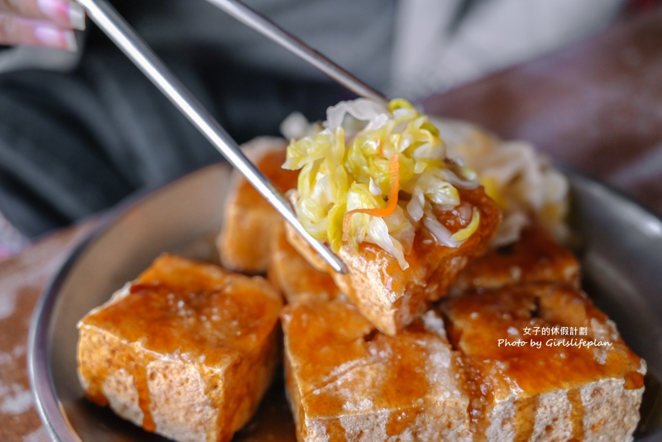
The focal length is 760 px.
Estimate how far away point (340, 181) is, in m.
0.161
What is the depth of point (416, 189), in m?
0.163
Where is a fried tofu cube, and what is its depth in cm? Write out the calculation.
Location: (414, 281)
Edge pixels: (341, 291), (498, 225)
Apparent size = sqrt((498 - 341)^2 + (291 - 225)^2) = 170 px
Real size ≈ 3.7 cm
Depth = focal length * real size / apparent size = 760 * 3.7 / 170 = 16.5 cm
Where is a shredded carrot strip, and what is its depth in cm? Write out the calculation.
Location: (391, 199)
Edge pixels: (344, 240), (399, 159)
Apparent size = sqrt((399 - 344)^2 + (240 - 159)^2) = 98 px
Real size ≈ 2.0 cm
Depth = focal length * real size / apparent size = 760 * 2.0 / 98 = 15.5 cm
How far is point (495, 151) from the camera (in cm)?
23.5
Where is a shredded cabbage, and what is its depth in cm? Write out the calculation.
Location: (377, 178)
Edge pixels: (286, 154), (477, 211)
Apparent size = sqrt((477 - 286)^2 + (211 - 154)^2) = 199 px
Real size ≈ 4.3 cm
Depth = focal length * real size / apparent size = 760 * 4.3 / 199 = 16.4 cm
